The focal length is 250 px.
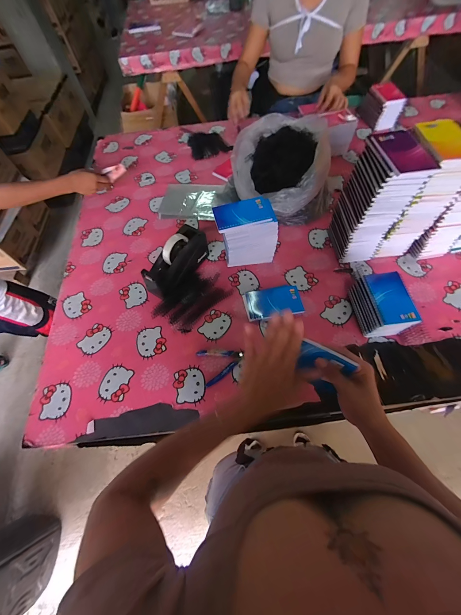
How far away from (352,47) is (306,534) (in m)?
1.551

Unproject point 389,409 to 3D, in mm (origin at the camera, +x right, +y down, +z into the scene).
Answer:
(347, 221, 549)

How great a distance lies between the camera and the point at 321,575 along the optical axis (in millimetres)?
181

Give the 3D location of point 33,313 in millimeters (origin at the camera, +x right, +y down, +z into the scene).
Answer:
(-924, 26, 1181)

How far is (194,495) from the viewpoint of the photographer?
1.246m

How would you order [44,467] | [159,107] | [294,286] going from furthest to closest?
1. [159,107]
2. [44,467]
3. [294,286]

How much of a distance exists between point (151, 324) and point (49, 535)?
1.202m

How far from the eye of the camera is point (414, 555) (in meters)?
0.195

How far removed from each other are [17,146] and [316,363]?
101.31 inches

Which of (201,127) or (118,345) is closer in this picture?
(118,345)

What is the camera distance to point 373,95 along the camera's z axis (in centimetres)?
100.6

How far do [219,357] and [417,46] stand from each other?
2.759 metres

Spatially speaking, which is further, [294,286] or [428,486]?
[294,286]

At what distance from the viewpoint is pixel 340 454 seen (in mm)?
1231

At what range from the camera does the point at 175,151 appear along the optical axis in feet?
3.452

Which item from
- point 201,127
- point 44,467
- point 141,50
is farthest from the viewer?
point 141,50

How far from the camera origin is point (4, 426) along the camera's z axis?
1495mm

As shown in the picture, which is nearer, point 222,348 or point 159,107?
point 222,348

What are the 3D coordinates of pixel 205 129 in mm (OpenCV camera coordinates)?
(-110, -784, 1109)

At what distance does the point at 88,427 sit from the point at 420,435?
1565 millimetres

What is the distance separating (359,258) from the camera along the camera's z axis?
0.725 meters

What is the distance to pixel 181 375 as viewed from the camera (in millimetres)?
604

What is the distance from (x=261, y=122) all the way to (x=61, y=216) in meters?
2.073
